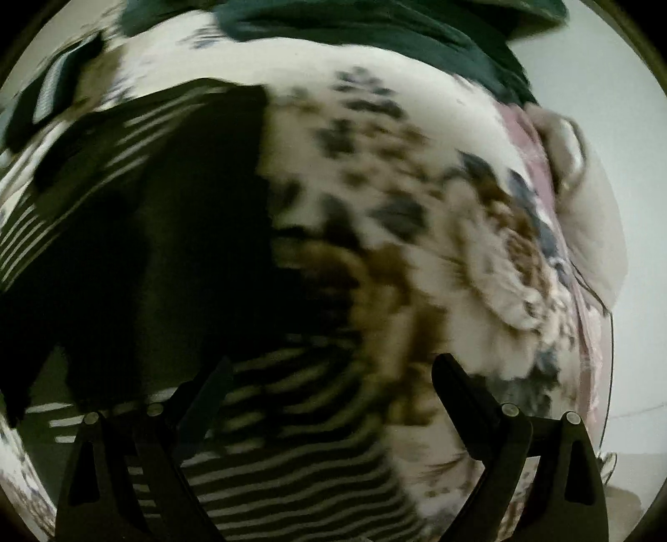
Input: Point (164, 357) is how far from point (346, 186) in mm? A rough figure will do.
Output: Approximately 187 mm
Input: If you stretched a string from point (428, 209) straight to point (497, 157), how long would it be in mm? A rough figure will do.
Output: Approximately 140 mm
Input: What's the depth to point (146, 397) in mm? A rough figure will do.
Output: Approximately 142 mm
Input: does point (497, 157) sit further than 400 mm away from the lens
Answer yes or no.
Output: No
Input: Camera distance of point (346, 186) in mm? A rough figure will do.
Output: Approximately 188 mm
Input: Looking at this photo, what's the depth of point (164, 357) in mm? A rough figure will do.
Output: Approximately 151 mm
